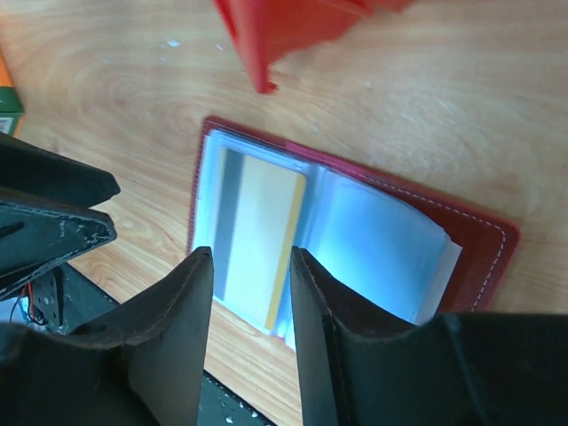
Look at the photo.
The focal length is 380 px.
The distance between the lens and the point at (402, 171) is 15.5 cm.
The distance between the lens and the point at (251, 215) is 19.1 cm.
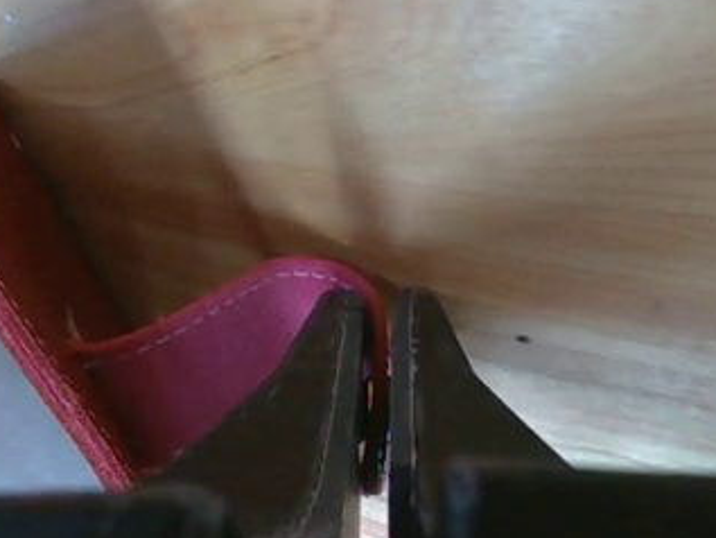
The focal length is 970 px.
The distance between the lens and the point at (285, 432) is 9.1 cm.
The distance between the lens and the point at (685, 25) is 10.3 cm.
